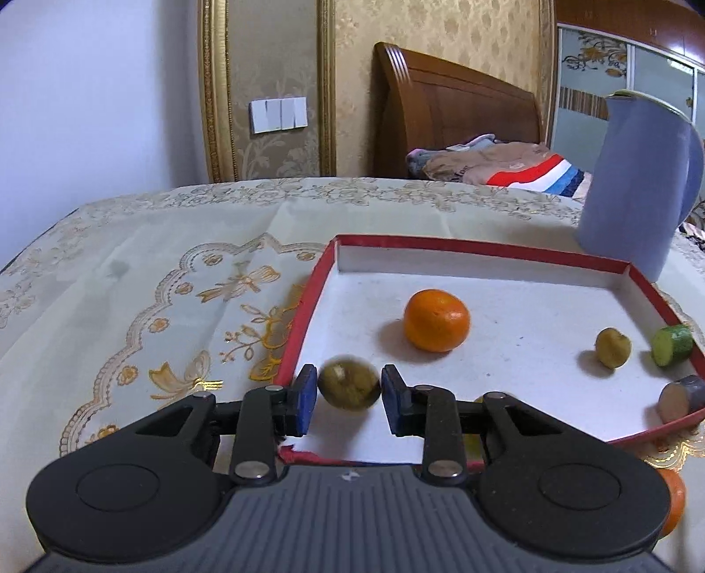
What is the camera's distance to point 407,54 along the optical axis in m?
0.980

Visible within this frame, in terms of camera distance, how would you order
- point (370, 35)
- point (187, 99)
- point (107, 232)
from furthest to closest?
1. point (370, 35)
2. point (187, 99)
3. point (107, 232)

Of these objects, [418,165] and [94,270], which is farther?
[418,165]

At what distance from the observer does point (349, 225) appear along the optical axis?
37.6cm

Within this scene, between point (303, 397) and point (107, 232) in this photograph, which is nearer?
point (303, 397)

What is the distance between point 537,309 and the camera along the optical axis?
0.807ft

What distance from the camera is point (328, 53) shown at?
77.7cm

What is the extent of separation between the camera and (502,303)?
10.01 inches

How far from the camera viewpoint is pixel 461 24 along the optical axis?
3.792 ft

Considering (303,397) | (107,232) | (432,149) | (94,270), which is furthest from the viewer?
(432,149)

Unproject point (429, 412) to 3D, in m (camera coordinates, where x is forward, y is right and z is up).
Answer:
(0.087, 0.023, -0.034)

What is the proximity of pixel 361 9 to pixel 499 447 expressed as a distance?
1252mm

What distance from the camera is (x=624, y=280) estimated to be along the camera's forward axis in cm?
26.2

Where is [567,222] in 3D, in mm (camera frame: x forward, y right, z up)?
(430, 344, 111)

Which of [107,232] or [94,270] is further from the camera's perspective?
[107,232]

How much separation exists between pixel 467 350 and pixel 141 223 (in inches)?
17.55

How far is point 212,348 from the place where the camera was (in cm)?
20.4

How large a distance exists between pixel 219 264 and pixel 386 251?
0.162m

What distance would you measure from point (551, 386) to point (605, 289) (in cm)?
17.6

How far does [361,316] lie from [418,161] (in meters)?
0.935

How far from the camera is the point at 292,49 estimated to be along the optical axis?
71.4cm

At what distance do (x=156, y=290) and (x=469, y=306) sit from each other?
0.900 feet

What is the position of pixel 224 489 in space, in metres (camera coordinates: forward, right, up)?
(0.053, -0.025, -0.039)
